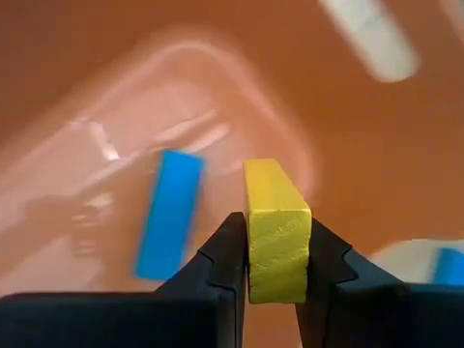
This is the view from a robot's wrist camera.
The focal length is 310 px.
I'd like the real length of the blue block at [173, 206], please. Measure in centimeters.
7.4
